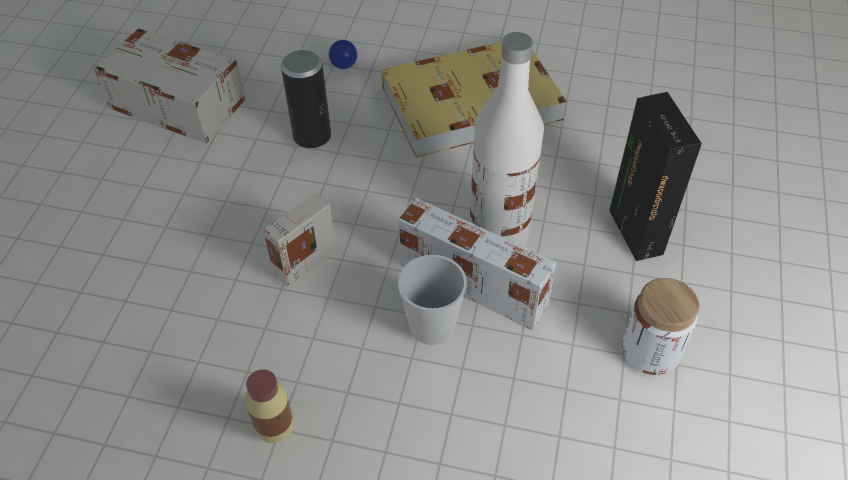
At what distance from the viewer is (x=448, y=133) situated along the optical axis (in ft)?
3.827

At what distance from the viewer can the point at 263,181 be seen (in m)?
1.153

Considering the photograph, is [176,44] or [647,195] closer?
[647,195]

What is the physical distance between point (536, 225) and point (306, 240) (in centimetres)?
29.4

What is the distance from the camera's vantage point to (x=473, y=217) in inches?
41.26

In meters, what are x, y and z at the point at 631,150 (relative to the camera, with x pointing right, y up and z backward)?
(0.242, 0.104, -1.009)

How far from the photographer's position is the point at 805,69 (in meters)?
1.287

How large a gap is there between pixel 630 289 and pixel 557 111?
29.8cm

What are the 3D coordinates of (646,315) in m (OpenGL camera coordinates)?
(0.231, -0.078, -0.899)

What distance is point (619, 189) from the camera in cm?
106.8

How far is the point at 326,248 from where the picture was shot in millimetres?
1059

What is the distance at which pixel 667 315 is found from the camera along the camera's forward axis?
0.893 meters

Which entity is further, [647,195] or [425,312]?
[647,195]

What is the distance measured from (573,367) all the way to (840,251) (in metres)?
0.385

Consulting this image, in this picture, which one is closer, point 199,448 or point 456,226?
point 199,448

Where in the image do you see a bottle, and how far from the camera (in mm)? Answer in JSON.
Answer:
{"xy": [268, 406], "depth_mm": 865}

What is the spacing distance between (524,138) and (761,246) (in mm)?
369

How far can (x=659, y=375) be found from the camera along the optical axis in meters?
0.966
